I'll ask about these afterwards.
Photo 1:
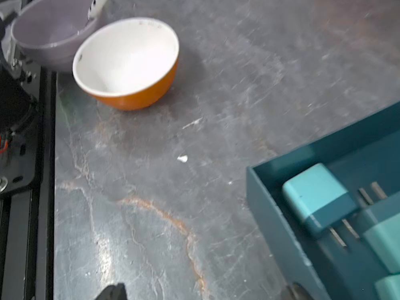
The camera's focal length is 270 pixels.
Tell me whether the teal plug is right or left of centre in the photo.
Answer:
right
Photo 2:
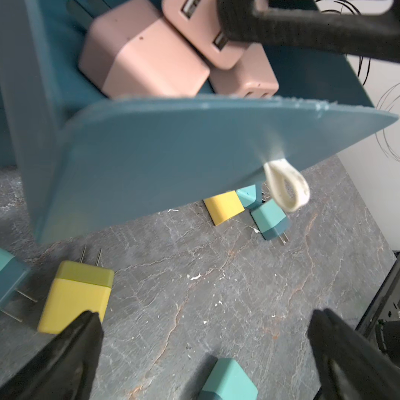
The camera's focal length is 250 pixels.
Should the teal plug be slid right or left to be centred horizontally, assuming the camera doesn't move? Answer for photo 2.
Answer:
left
